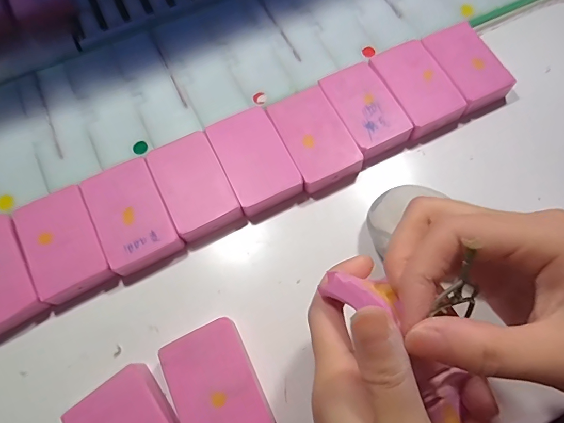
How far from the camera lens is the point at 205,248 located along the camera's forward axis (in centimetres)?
26.4

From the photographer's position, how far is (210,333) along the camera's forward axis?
224mm

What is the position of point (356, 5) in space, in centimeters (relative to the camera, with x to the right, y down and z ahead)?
(6.3, -17.4, 32.1)

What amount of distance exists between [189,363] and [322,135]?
166 millimetres

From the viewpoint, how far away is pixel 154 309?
0.824ft

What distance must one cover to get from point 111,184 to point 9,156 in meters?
0.09

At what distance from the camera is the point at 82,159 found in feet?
0.94

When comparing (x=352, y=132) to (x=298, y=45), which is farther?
(x=298, y=45)

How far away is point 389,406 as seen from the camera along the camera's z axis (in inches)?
5.05

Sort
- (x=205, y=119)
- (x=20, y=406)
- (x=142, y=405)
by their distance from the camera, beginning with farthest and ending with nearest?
(x=205, y=119) > (x=20, y=406) > (x=142, y=405)

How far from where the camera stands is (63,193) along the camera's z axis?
266mm

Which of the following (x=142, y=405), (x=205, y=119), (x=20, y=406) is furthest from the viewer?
(x=205, y=119)

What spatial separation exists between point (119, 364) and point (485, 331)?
0.683ft

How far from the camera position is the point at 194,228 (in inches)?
9.91

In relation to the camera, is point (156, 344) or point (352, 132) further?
point (352, 132)

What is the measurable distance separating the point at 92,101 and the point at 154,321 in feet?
0.57

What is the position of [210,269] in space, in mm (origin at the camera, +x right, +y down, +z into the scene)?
(-46, 38, 258)

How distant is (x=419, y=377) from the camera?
0.505 feet

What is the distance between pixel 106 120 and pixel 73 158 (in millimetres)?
36

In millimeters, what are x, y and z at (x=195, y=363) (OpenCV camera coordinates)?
(-48, 85, 218)

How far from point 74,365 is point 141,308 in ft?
0.16

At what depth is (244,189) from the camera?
0.844 ft

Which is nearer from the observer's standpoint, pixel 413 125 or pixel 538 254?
pixel 538 254
